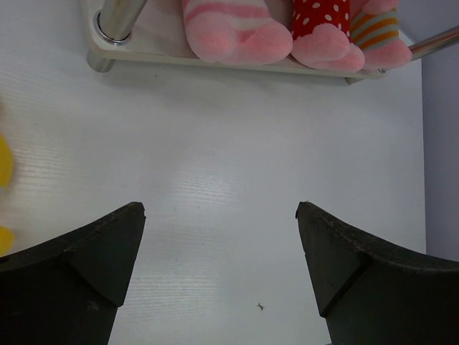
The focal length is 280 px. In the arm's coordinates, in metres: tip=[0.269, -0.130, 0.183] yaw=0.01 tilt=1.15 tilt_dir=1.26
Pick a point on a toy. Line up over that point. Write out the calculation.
Toy: at (228, 31)
Going straight down, the gripper lands at: (130, 214)
Gap right in the picture ≈ 0.036 m
Gap up in the picture ≈ 0.146 m
Picture right, in the arm's axes = (cos(yaw), sin(yaw)) = (cos(0.01), sin(0.01)) = (1.000, 0.010)
Picture up, in the arm's axes = (-sin(yaw), cos(yaw)) = (-0.010, 1.000)
Move = gap right × picture right + gap up × picture up = 0.036 × (1.000, 0.010) + 0.146 × (-0.010, 1.000) = (0.035, 0.146) m
New position = tip + move = (0.269, -0.130) + (0.035, 0.146) = (0.304, 0.016) m
Distance to move = √(0.035² + 0.146²) = 0.150 m
Lined up before moving (within 0.02 m)? 0.150 ≥ 0.02, so no
